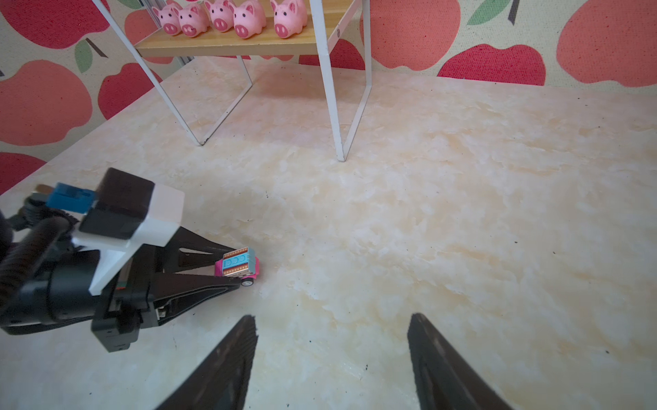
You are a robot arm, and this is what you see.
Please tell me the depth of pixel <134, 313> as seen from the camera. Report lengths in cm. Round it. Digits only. 19
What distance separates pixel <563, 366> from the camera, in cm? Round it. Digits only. 19
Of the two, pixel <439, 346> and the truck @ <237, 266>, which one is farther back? truck @ <237, 266>
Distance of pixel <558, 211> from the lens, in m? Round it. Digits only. 0.27
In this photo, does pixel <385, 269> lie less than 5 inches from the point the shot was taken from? no
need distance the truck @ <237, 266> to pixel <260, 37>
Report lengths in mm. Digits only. 244
